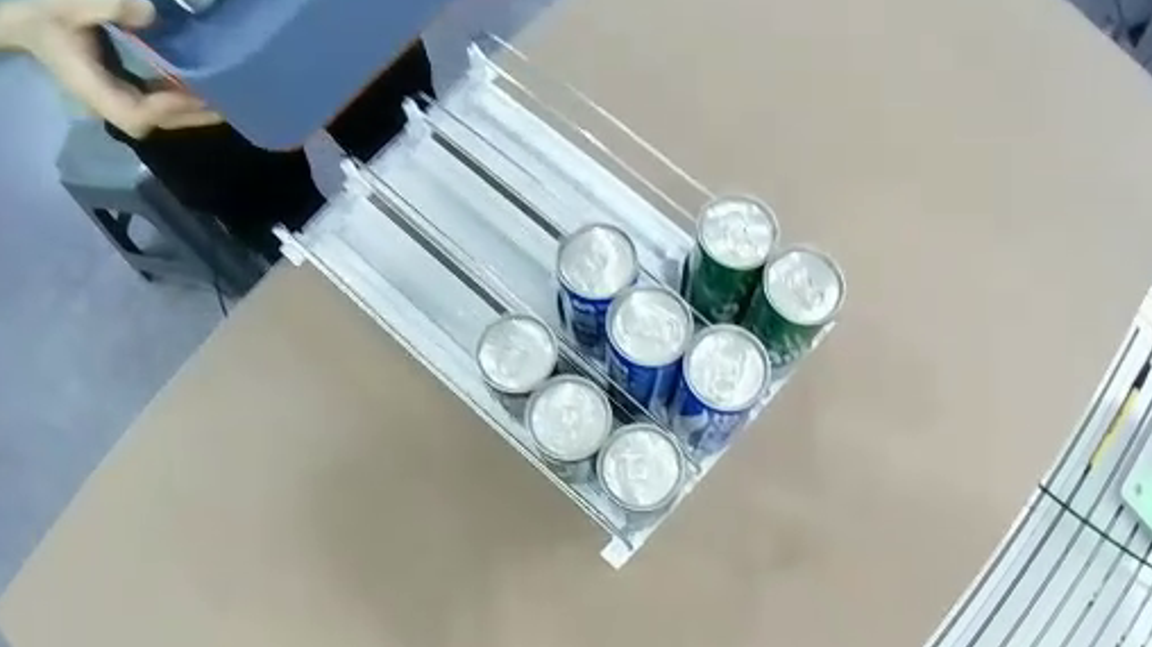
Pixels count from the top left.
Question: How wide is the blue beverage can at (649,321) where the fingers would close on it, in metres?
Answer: ~0.04 metres

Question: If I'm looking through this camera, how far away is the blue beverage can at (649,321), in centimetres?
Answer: ~48 centimetres

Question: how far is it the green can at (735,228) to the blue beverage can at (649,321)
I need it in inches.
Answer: ~3 inches

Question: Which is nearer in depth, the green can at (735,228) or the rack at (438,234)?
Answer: The green can

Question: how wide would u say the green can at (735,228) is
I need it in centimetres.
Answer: ~5 centimetres

